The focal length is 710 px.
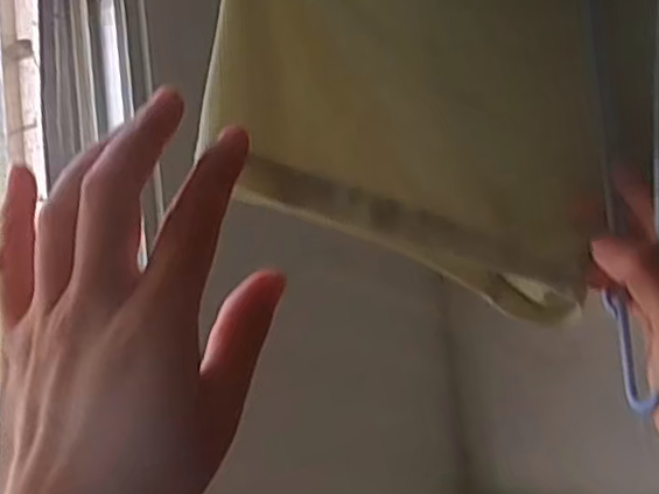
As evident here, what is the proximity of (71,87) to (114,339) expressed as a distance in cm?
84.3

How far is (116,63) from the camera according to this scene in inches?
36.60

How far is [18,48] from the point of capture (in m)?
1.046

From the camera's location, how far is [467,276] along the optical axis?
0.365 meters

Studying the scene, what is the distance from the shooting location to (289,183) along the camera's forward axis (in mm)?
353

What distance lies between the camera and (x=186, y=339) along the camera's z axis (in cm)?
22.6

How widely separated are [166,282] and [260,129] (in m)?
0.149

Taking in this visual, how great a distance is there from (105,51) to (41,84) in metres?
0.109

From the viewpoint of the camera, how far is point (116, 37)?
0.931m

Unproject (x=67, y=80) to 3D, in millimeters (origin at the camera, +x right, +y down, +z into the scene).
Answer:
(-354, -228, 979)

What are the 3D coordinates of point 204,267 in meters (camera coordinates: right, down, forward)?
(-0.040, 0.006, 0.232)

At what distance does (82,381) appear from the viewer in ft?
0.716

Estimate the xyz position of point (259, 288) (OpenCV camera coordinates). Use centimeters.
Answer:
(-2.4, 1.4, 25.0)

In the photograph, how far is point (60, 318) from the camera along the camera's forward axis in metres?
0.223

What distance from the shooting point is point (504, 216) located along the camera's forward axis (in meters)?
0.370

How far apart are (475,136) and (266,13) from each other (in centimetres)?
12.6
